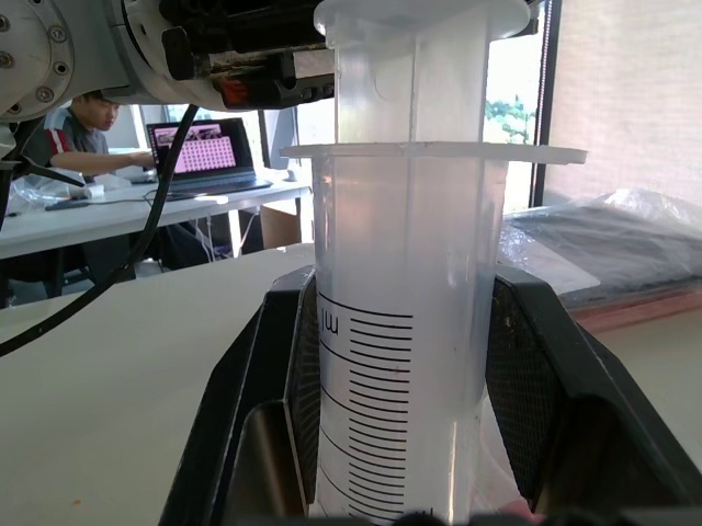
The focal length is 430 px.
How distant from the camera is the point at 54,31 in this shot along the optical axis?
15.8 cm

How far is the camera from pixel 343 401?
0.089 m

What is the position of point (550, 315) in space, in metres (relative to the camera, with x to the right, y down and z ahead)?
(0.034, 0.009, 0.071)

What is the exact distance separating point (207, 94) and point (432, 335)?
0.375ft

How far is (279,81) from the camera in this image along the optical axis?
12.1cm

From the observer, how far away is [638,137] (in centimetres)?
78.3

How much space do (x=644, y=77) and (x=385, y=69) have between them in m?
0.896

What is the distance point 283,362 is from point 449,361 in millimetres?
33

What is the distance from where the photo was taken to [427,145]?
7.1 centimetres

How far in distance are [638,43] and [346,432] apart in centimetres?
92.6

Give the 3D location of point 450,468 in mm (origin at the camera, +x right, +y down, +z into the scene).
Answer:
(22, 44, 91)

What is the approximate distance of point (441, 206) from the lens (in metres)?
0.074

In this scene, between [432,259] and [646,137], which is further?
[646,137]

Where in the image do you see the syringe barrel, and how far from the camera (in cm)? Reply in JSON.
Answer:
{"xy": [406, 330], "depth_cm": 7.9}

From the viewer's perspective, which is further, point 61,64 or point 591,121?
point 591,121

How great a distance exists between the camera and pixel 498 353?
0.272 feet

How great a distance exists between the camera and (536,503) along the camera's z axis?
6.7 cm

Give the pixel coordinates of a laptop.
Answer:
(203, 148)

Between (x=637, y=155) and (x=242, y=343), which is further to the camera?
(x=637, y=155)
